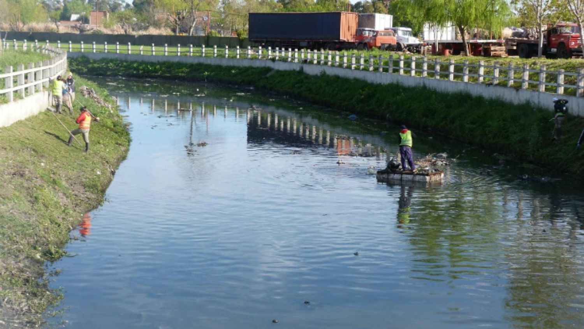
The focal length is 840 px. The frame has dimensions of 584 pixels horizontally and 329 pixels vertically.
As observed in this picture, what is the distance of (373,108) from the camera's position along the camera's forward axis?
41.8 meters

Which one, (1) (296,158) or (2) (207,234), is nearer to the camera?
(2) (207,234)

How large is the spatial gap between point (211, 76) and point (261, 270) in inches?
1966

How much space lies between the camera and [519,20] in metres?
64.8

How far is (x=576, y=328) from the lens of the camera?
12461 mm

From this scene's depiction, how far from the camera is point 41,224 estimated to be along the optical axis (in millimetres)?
16484

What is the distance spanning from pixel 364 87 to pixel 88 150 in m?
22.6

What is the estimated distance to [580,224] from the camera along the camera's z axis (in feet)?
63.6

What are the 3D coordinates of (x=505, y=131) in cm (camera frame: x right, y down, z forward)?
(778, -120, 3055)

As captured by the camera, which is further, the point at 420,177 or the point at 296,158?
the point at 296,158

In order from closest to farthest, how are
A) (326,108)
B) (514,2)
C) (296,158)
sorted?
1. (296,158)
2. (326,108)
3. (514,2)

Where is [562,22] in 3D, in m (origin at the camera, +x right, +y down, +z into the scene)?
(17.73, -9.33, 54.97)

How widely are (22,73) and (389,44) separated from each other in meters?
43.6

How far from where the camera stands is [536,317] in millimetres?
12992

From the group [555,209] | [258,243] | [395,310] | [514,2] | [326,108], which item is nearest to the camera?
[395,310]

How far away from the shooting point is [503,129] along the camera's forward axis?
3077cm

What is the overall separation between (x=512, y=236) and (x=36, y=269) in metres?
9.91

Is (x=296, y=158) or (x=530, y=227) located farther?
(x=296, y=158)

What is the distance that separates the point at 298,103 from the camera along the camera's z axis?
48719mm

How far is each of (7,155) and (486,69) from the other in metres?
25.1

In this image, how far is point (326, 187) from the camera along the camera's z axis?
2353cm

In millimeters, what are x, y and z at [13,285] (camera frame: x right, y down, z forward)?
(-4394, 1907, 13227)

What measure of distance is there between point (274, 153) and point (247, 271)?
49.4 ft
